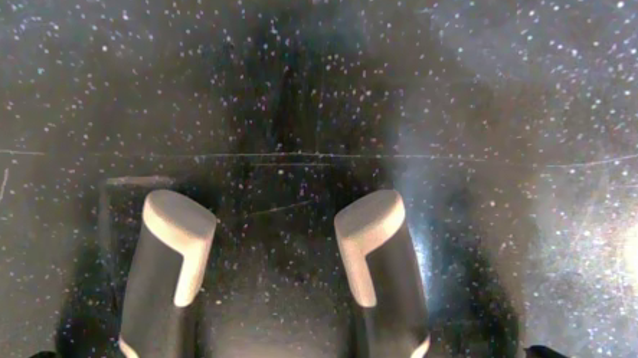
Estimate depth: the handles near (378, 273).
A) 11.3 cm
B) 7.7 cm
B
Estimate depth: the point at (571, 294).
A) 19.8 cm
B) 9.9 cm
B
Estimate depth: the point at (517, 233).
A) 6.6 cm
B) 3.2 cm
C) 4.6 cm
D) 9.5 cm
D
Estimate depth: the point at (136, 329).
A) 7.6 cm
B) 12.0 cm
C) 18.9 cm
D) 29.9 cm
A
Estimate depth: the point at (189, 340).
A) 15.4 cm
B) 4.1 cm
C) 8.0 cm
C
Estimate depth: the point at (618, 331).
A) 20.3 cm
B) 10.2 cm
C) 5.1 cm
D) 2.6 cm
B
